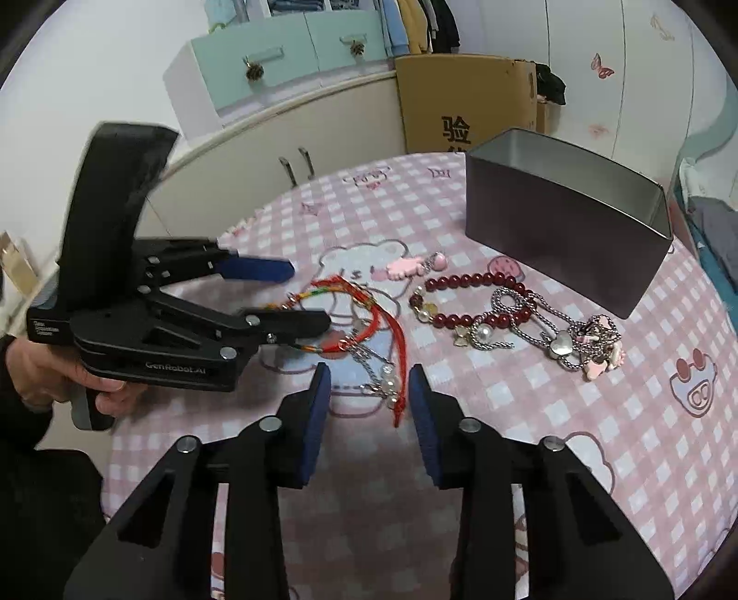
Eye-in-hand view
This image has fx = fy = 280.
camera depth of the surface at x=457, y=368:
5.5 in
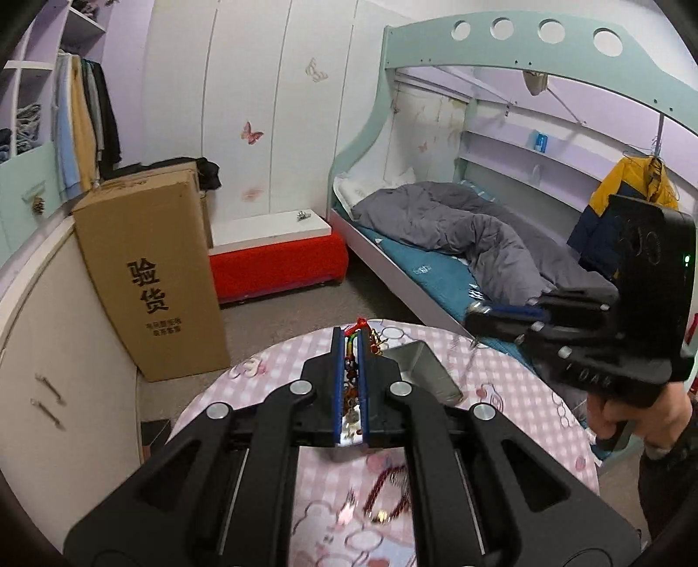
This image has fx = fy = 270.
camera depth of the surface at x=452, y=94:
63.3 in
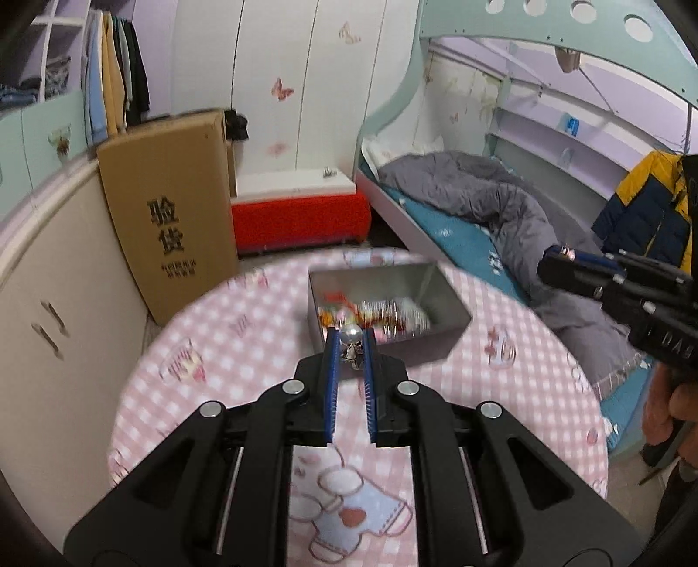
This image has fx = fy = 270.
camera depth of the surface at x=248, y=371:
9.2 in
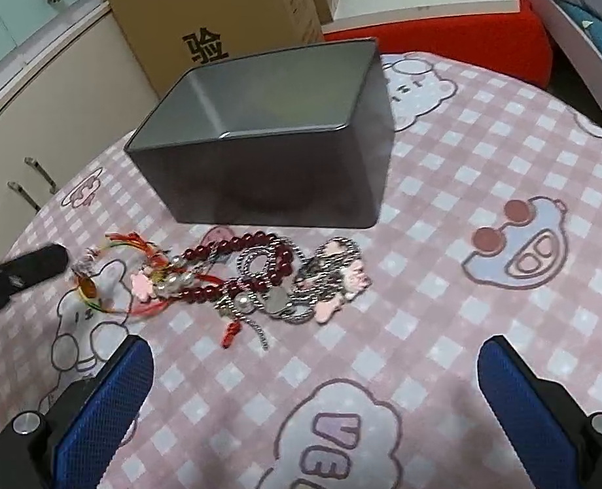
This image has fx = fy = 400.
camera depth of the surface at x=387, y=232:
8.3 in
